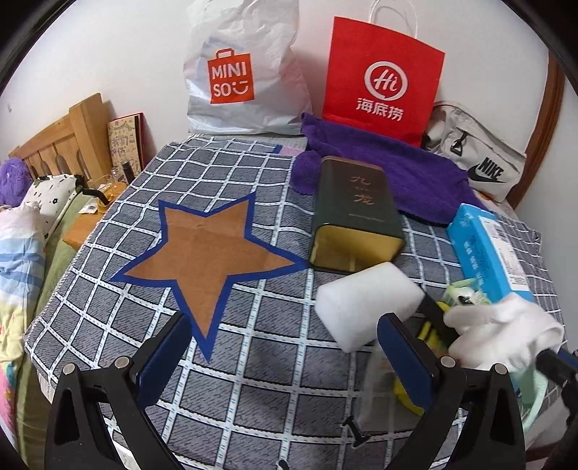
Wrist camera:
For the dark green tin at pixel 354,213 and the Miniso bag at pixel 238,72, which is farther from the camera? the Miniso bag
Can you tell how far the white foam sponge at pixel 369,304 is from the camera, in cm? 14.8 centimeters
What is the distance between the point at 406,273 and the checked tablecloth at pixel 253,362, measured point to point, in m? 0.180 meters
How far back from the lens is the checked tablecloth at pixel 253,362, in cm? 15.4 centimeters
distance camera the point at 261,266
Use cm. 21.0 centimeters
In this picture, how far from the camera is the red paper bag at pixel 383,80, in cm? 29.8 centimeters
